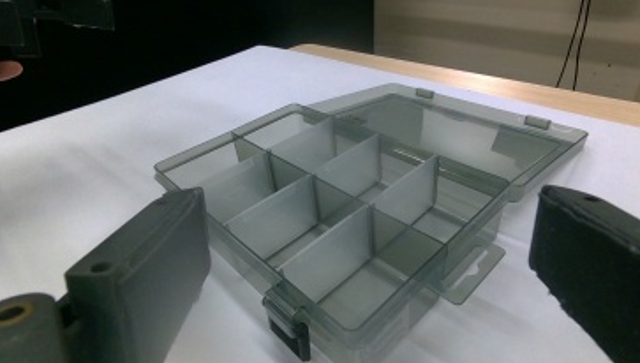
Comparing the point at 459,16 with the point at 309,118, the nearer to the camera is the point at 309,118.
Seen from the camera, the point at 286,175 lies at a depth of 26 cm.
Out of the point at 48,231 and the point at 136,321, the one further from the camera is the point at 48,231.
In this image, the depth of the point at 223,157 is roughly 30 cm.
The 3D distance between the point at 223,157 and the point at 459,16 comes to 145 cm.
